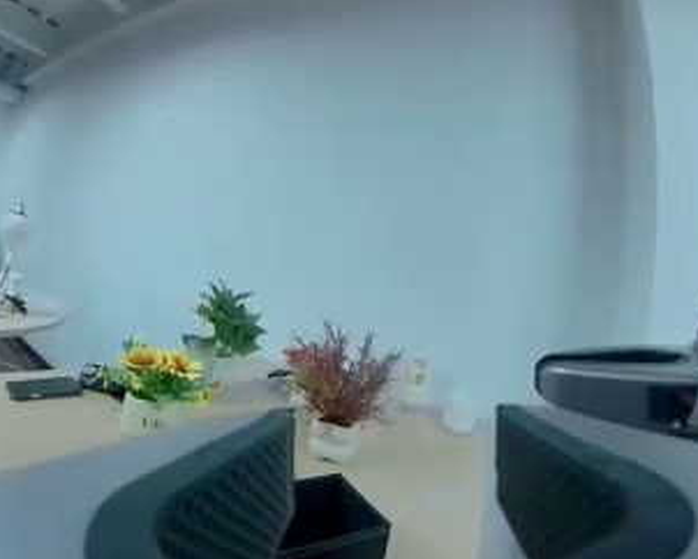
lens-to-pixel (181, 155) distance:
1.76 m
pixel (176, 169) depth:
1.77 m
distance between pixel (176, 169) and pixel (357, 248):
1.18 m
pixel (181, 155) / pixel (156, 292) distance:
0.74 m
